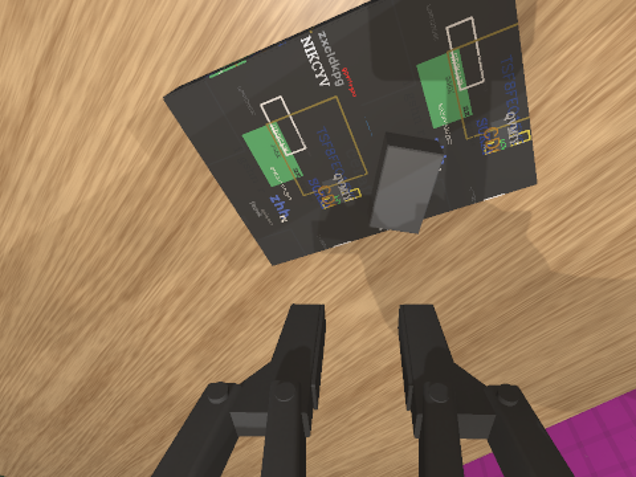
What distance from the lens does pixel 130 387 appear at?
0.429m

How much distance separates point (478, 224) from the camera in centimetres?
27.4

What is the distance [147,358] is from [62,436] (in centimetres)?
21.5

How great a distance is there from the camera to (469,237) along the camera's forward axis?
0.923 ft

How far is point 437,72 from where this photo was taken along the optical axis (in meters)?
0.196

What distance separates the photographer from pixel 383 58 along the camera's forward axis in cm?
19.5

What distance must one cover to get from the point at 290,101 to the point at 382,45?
0.056 m

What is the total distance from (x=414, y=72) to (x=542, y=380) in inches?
13.63

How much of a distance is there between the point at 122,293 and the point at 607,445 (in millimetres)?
585

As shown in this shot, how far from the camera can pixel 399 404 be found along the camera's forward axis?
16.36 inches

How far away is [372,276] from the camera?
31.1 centimetres

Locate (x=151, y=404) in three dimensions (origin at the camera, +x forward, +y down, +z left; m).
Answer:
(0.446, 0.186, 0.182)

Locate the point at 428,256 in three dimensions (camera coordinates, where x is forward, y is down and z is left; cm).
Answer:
(29.5, 1.4, -8.9)

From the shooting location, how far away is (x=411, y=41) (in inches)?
7.45
